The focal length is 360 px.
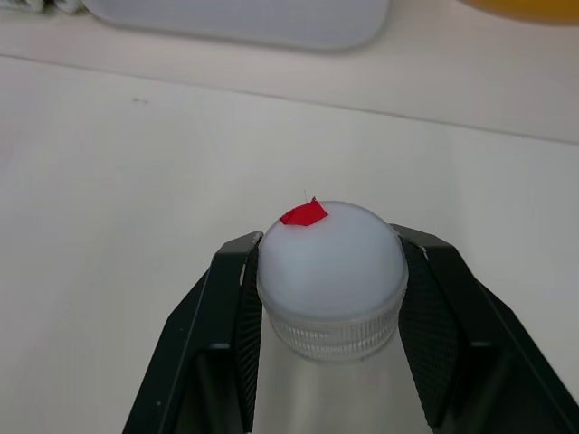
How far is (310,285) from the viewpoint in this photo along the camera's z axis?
0.074 m

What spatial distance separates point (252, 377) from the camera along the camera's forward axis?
67mm

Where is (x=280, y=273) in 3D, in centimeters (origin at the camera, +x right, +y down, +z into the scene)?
(-0.2, 1.3, 7.7)

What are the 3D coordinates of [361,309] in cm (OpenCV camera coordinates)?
(1.4, 1.9, 7.1)

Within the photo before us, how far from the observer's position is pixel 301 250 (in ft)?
0.261

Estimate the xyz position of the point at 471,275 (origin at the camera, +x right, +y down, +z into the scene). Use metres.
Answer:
(0.034, 0.011, 0.066)

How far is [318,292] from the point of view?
0.073 meters

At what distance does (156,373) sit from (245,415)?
0.76 inches

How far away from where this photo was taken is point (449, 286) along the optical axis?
0.210ft

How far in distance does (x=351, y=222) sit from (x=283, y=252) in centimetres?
1.8

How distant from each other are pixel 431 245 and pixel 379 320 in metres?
0.019

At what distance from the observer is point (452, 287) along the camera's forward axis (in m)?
0.064

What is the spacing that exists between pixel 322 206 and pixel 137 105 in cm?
17.5

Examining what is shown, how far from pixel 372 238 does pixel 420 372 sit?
29 mm

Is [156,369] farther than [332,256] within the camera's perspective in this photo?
No

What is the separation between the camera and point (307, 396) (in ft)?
0.372

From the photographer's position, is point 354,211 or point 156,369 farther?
point 354,211

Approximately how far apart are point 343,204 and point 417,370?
41 millimetres

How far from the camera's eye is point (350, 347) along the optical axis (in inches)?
2.97

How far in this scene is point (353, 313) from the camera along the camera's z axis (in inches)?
2.78
